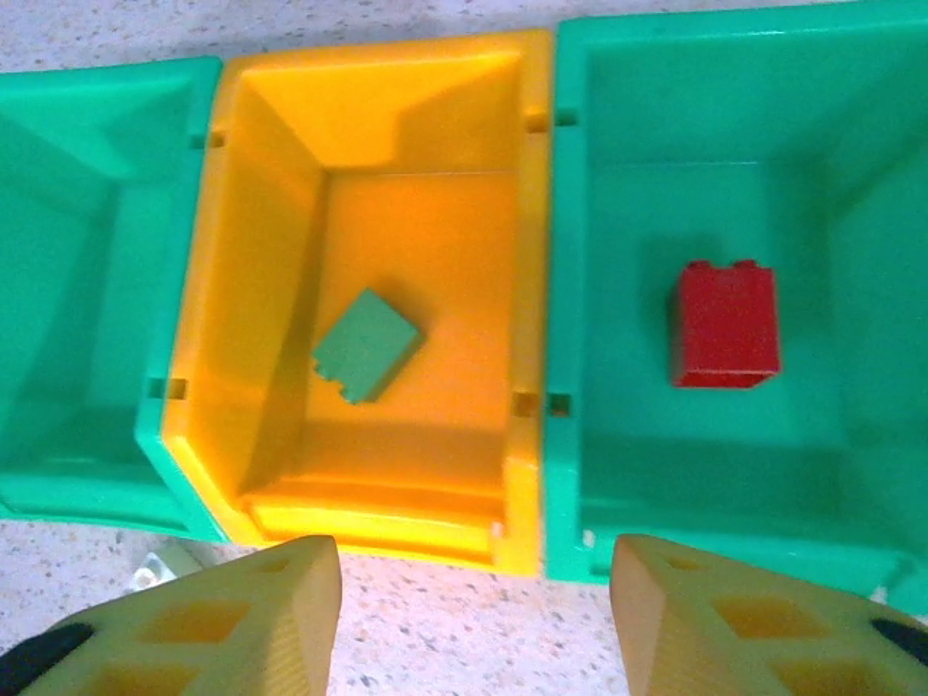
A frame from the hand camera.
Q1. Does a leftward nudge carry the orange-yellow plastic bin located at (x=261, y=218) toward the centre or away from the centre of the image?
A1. away from the centre

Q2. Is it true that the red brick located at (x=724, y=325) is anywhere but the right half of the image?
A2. no

